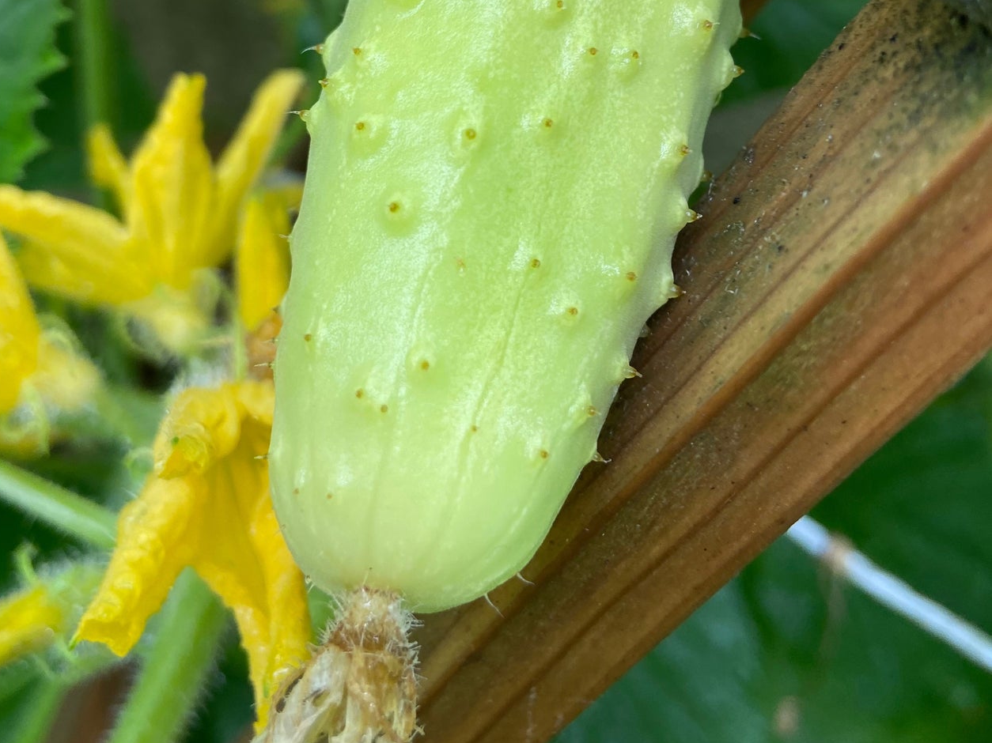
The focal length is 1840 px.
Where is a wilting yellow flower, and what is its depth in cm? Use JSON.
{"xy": [207, 534], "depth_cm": 17.1}
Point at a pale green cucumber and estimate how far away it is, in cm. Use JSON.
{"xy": [521, 59], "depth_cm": 14.7}
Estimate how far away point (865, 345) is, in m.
0.144
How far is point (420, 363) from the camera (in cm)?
14.2
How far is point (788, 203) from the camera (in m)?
0.149
